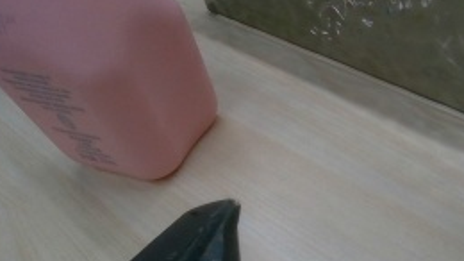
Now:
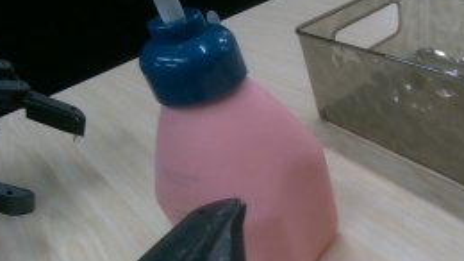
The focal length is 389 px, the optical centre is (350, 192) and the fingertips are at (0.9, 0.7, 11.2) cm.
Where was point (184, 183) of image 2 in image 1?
out of view
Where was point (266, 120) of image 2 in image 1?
out of view
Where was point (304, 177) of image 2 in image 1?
[157, 36]
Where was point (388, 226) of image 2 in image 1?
[272, 108]
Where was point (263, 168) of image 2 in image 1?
[98, 15]
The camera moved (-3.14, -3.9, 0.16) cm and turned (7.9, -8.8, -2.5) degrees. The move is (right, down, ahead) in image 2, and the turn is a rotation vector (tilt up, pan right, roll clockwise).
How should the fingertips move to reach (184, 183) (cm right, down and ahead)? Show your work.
Same point in image 1: out of view, so can't triangulate
Estimated depth ≈ 16.0 cm
Right of the camera = (x − centre x) × depth ÷ focal length = (184 − 350) × 16.0 ÷ 389 = -6.8 cm
Down from the camera = (y − centre y) × depth ÷ focal length = (183 − 192) × 16.0 ÷ 389 = -0.4 cm
Offset = (right, down, depth) − fingertips = (-6.8, -0.4, 16.0) − (0.9, 0.7, 11.2) = (-7.7, -1.1, 4.8) cm
Is that point where the fingertips would close? no
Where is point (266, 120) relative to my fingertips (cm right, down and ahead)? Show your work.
Same point in image 1: out of view, so can't triangulate
Estimated depth ≈ 16.2 cm
Right of the camera = (x − centre x) × depth ÷ focal length = (266 − 350) × 16.2 ÷ 389 = -3.5 cm
Down from the camera = (y − centre y) × depth ÷ focal length = (120 − 192) × 16.2 ÷ 389 = -3.0 cm
Offset = (right, down, depth) − fingertips = (-3.5, -3.0, 16.2) − (0.9, 0.7, 11.2) = (-4.4, -3.7, 5.0) cm
Is that point where the fingertips would close? no
